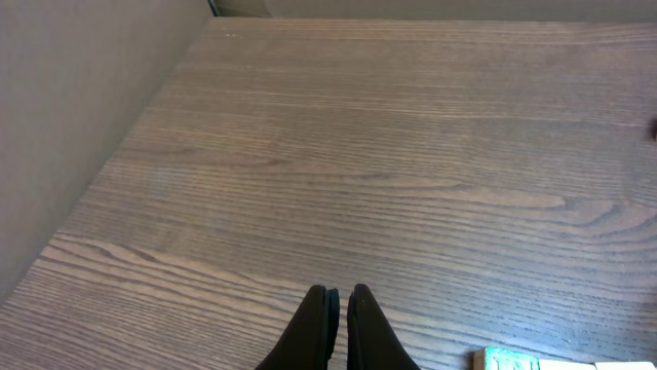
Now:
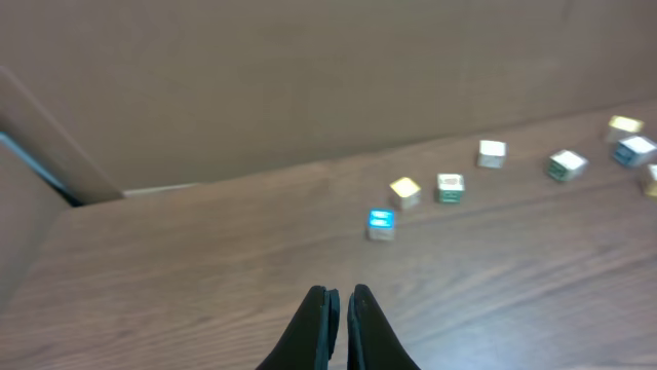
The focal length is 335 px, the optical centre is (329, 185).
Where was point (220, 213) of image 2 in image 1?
[407, 56]
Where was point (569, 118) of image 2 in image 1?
out of view
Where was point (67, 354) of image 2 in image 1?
[210, 164]
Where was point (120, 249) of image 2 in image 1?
[275, 69]
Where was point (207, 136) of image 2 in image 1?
out of view
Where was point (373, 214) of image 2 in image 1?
out of view
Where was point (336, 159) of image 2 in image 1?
[590, 23]
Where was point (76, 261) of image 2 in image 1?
[224, 71]
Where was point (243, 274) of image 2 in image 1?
[440, 136]
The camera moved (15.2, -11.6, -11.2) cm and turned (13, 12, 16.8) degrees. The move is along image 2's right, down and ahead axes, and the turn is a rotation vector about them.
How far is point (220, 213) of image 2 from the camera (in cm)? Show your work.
Same point in image 1: (407, 56)
Lens distortion: small
Corrected for the turn = (407, 56) rotated by (-13, -12, -16.8) degrees = (307, 132)
Disparity in x = 307 - 220 = 87 px
Pixels from centre = 307 - 329 = -22 px
Depth = (focal length * move right - pixels from centre * move ahead) / disparity = (335 * 15.2 - (-22) * (-11.2)) / 87 = (5092 - 246.4) / 87 = 4845.6 / 87 = 55.7 cm
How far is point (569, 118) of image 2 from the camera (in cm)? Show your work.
Same point in image 1: out of view, so can't triangulate
Depth by eye ≈ 57.5 cm
